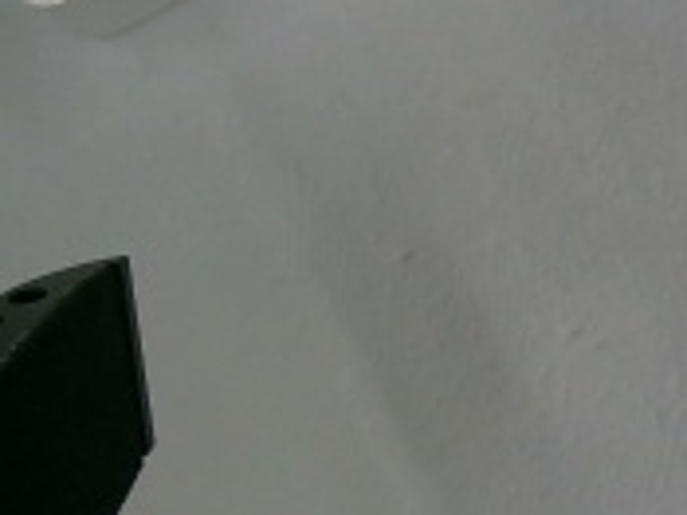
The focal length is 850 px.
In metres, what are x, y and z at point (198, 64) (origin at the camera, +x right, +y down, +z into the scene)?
(-0.030, -0.041, 0.184)

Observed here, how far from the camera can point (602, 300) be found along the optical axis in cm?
18.3

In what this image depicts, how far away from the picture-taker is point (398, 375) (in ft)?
0.62

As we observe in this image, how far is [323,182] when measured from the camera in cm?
18.5

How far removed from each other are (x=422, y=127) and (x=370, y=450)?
72mm

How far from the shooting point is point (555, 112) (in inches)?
7.08

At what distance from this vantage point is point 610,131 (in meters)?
0.18

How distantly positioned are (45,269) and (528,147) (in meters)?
0.11

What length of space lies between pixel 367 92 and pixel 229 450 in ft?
0.27

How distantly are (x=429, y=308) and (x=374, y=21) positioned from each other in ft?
0.20

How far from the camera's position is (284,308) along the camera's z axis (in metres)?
0.19

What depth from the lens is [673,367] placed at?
7.23 inches

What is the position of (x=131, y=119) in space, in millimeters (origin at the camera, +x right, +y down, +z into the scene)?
(-44, -29, 186)

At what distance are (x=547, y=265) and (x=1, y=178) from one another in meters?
0.12

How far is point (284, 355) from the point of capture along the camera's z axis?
0.19m

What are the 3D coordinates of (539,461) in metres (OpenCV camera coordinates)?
(0.044, 0.046, 0.188)

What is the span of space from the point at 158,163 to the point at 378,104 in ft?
0.16

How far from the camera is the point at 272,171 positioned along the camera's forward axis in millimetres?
185
